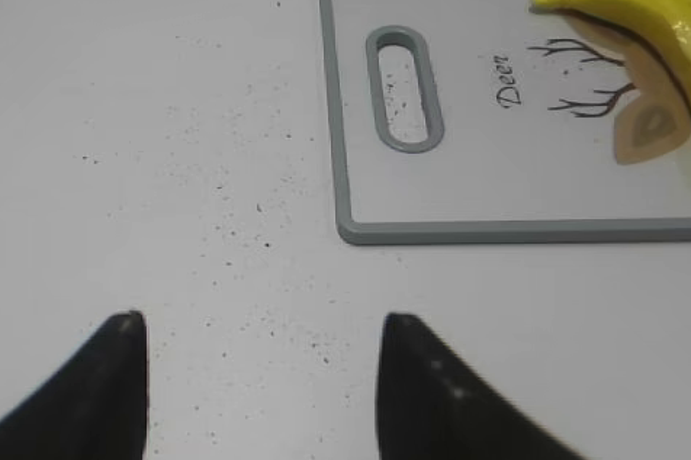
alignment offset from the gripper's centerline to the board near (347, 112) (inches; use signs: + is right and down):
(2, 2)
